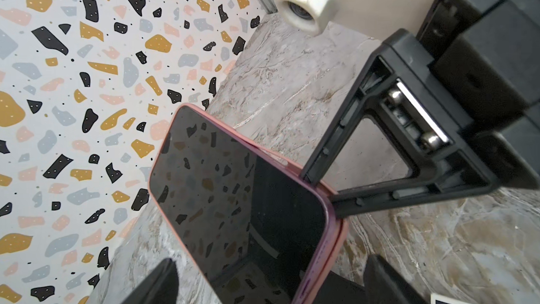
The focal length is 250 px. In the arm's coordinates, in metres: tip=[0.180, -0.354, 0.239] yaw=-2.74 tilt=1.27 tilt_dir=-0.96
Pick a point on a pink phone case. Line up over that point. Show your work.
Pink phone case: pixel (331, 241)
Where the gripper would land: (304, 291)
Error right in the picture ≈ 0.017 m
Error up in the picture ≈ 0.018 m
Picture right, in the arm's axes = (cos(yaw), sin(yaw)) = (cos(-2.74), sin(-2.74)) = (-0.920, -0.391)
Picture up, in the arm's axes = (-sin(yaw), cos(yaw)) = (0.391, -0.920)
Move = error right · picture right + error up · picture up = 0.017 · (-0.920, -0.391) + 0.018 · (0.391, -0.920) = (-0.009, -0.023) m
Target = tip + move = (0.180, -0.354) + (-0.009, -0.023) = (0.171, -0.377) m
Distance to move = √((-0.009)² + (-0.023)²) = 0.025 m
Lined up before moving (within 0.02 m)? 0.025 ≥ 0.02, so no
